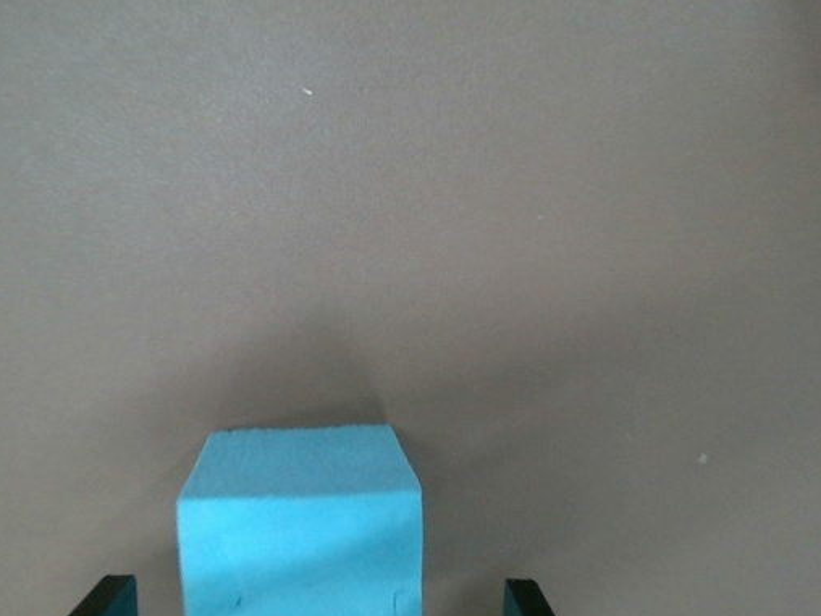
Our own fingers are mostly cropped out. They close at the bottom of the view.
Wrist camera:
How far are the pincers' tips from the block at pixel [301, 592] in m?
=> 0.013 m
